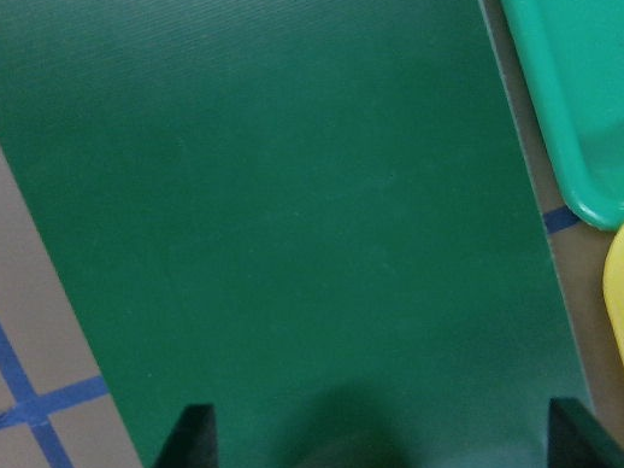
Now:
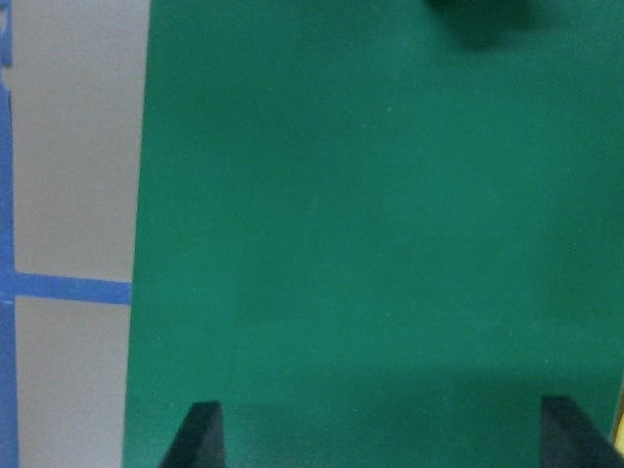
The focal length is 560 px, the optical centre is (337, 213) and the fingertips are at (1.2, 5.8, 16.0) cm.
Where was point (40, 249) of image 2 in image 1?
[48, 367]
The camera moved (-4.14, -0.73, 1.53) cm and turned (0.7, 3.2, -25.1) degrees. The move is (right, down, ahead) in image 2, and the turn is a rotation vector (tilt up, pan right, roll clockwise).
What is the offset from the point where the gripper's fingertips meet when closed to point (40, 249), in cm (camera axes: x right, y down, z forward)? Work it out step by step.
Match in image 1: (48, 367)
Lens distortion: small
With the camera's turn undone = (48, 367) rotated by (-0.7, -3.2, 25.1) degrees = (-34, 230)
Disparity in x = -34 - 40 = -74 px
Pixels from centre = -34 - 337 = -371 px
Depth = (focal length * move right - pixels from centre * move ahead) / disparity = (560 * (-4.14) - (-371) * 1.53) / (-74) = (-2318.4 - (-567.63)) / (-74) = -1750.77 / (-74) = 23.7 cm
Right of the camera = (x - centre x) * depth / focal length = (40 - 337) * 23.7 / 560 = -12.6 cm
Down from the camera = (y - centre y) * depth / focal length = (249 - 213) * 23.7 / 560 = 1.5 cm
From the fingertips = (right, down, depth) - fingertips = (-12.6, 1.5, 23.7) - (1.2, 5.8, 16.0) = (-13.8, -4.3, 7.7) cm
Between the fingers? no
